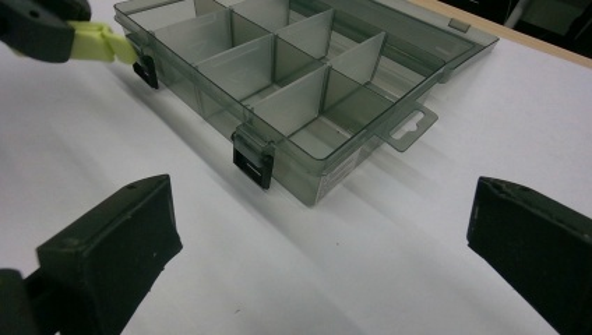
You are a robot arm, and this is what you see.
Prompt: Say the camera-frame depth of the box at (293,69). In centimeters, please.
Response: 20.8 centimeters

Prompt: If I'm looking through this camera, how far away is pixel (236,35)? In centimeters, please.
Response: 23.3 centimeters

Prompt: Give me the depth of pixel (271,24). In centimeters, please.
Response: 26.5 centimeters

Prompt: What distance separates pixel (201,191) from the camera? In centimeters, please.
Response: 16.9 centimeters

